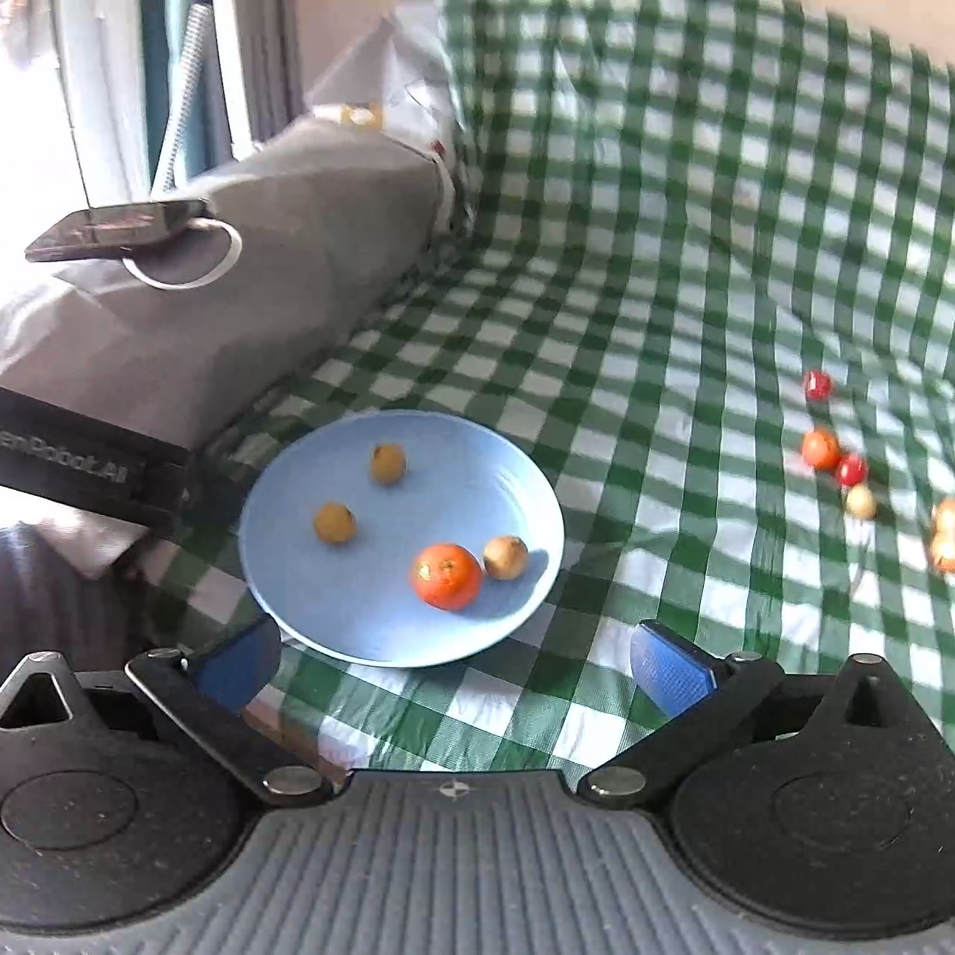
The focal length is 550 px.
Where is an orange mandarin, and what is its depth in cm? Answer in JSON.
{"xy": [447, 575], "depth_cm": 30.1}
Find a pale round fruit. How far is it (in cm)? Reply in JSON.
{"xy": [505, 557], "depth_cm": 31.7}
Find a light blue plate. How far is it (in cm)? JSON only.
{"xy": [375, 632], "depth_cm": 30.0}
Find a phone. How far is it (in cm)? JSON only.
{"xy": [118, 228], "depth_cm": 31.9}
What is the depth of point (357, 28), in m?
0.729
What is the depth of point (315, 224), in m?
0.421
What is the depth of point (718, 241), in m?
0.554
